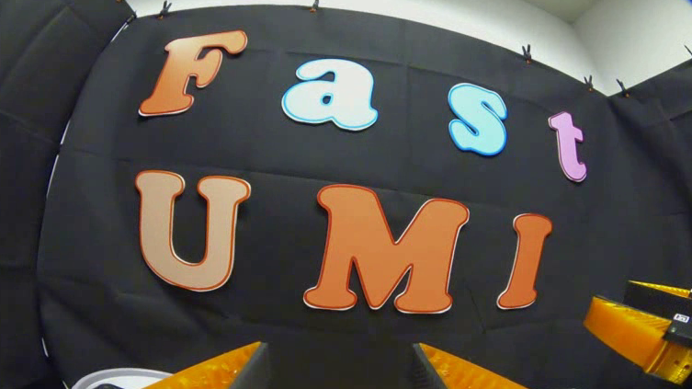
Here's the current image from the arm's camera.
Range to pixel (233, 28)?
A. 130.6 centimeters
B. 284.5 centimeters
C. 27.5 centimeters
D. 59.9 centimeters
D
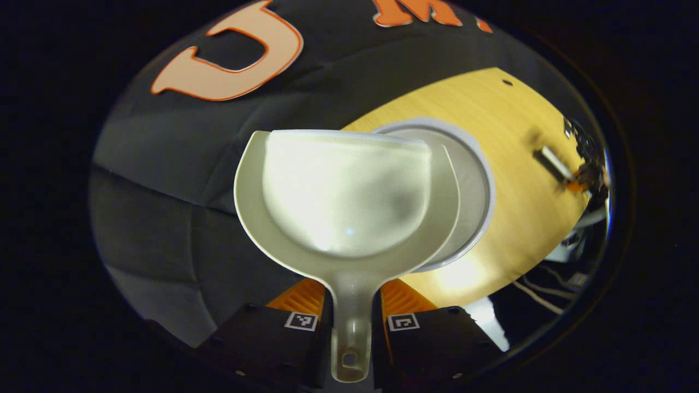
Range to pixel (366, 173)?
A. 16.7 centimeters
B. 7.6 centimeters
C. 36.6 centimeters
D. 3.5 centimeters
A
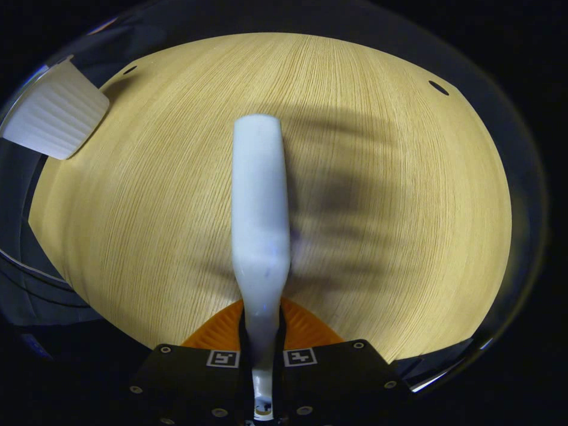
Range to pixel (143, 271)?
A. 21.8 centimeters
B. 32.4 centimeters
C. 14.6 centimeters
C
